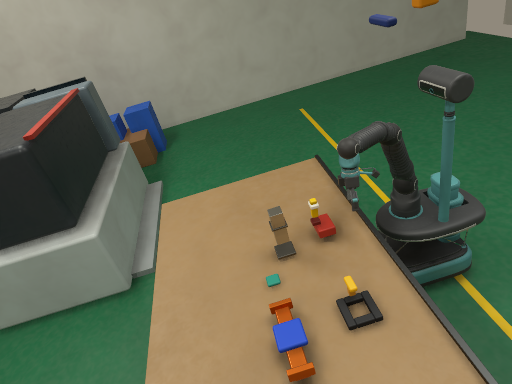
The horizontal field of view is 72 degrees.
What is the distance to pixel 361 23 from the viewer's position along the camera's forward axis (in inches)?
203.04

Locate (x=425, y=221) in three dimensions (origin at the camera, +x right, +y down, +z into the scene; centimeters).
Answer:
(89.2, 15.5, 186.5)

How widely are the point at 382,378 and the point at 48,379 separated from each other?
2.087 meters

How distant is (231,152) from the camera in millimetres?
4156

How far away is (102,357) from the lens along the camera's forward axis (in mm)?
2174

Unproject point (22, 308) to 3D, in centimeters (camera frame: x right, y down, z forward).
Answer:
(-165.5, 82.6, 251.0)

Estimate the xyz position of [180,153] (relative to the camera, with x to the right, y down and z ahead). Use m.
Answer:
(-0.958, -0.488, 4.493)

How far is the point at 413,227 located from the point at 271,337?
110.2 centimetres

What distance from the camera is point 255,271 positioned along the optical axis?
4.497ft

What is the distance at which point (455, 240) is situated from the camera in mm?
2036

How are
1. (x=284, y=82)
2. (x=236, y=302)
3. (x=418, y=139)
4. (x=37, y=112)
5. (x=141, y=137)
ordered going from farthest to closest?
(x=284, y=82), (x=141, y=137), (x=418, y=139), (x=37, y=112), (x=236, y=302)

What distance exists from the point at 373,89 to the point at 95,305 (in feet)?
13.463

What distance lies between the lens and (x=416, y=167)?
9.927 ft

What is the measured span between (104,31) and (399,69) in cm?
409.4

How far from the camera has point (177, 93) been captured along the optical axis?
5196 millimetres

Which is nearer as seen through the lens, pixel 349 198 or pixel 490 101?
pixel 349 198

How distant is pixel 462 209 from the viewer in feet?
6.140

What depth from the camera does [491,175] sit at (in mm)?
2707

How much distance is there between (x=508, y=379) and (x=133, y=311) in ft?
7.007

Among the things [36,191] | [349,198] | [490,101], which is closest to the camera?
[349,198]

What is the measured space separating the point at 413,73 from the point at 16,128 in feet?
15.275

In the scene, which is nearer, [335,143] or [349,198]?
[349,198]

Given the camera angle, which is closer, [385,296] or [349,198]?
[385,296]
